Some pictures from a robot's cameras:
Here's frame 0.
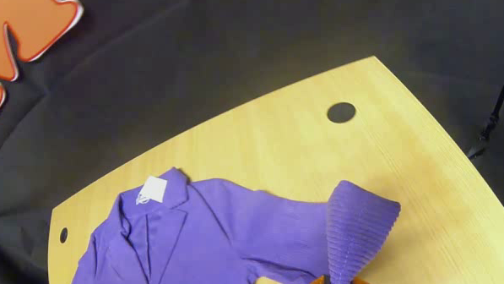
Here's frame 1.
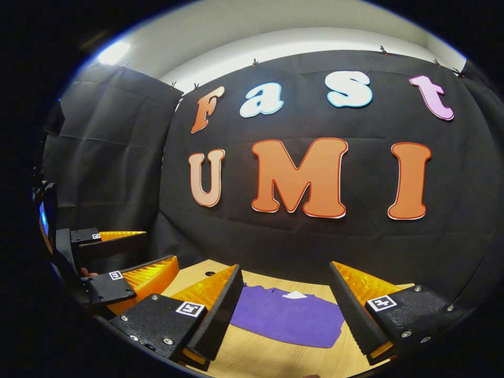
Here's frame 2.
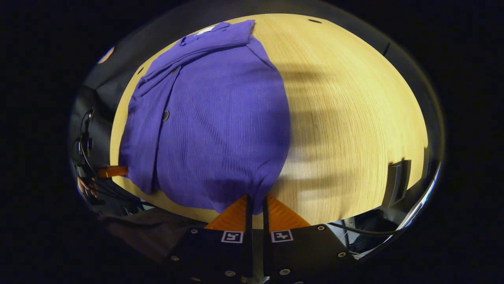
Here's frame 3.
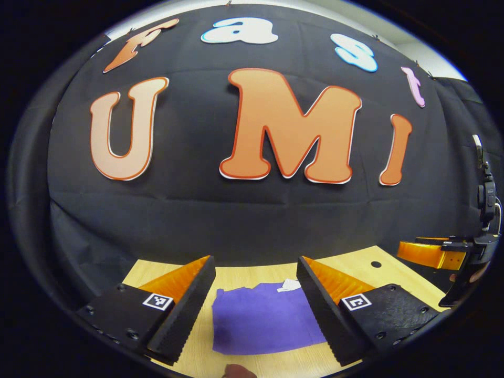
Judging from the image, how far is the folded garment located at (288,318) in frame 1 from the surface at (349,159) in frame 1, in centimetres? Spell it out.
sixty-three centimetres
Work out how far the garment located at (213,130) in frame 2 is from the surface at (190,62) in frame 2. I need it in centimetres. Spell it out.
nineteen centimetres
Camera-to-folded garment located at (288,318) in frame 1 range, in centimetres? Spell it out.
thirty-eight centimetres
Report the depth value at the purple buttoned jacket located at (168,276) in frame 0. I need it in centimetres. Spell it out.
forty centimetres
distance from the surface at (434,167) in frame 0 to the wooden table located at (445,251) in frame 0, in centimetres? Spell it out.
fifteen centimetres
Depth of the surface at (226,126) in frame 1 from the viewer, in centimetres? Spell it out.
seventy-six centimetres
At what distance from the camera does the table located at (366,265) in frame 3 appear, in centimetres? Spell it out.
fifty centimetres
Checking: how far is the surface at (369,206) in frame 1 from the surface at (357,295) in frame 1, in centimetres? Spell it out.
forty-nine centimetres
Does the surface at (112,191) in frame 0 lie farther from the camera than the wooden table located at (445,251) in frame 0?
yes
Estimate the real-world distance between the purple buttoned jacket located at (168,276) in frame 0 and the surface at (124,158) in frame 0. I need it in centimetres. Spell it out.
thirty-seven centimetres
